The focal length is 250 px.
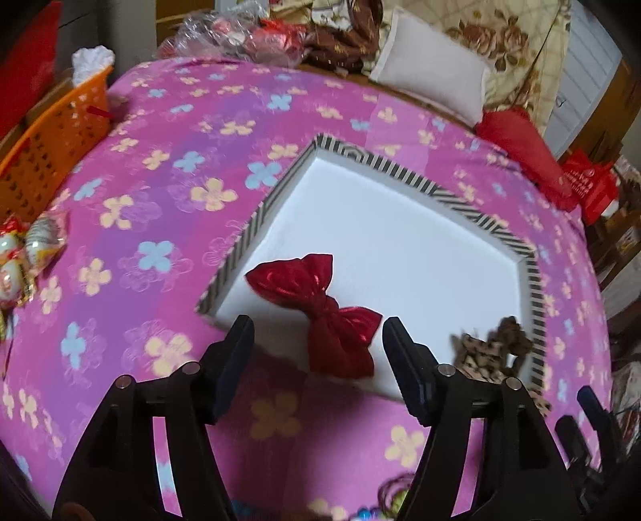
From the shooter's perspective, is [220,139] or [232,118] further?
[232,118]

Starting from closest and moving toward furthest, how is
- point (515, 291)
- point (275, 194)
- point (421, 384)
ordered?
point (421, 384)
point (275, 194)
point (515, 291)

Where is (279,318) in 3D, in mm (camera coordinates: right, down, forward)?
(-29, 42, 183)

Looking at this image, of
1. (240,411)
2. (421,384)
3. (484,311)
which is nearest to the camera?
(421,384)

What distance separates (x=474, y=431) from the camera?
6.20 inches

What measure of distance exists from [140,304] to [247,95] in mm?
370

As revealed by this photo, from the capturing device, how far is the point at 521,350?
174 millimetres

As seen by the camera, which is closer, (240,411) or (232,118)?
(240,411)

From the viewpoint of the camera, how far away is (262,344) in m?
0.172

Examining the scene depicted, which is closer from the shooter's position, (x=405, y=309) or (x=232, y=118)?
(x=405, y=309)

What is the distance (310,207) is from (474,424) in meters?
0.273

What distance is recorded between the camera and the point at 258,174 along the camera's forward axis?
25.1cm

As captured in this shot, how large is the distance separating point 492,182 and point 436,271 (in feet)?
0.991

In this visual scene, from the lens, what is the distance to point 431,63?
0.526m

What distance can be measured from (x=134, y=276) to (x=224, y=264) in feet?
0.329

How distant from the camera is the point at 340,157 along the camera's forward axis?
0.265m

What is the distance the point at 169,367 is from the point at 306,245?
6.07 inches

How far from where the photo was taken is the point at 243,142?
0.908ft

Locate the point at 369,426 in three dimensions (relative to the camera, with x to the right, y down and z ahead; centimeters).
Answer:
(4.0, 12.5, 15.4)

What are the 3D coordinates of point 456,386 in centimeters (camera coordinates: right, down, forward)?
(4.6, 4.1, 6.4)

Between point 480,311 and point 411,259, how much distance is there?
101 millimetres

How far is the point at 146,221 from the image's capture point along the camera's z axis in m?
0.198

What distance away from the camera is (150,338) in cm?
15.4
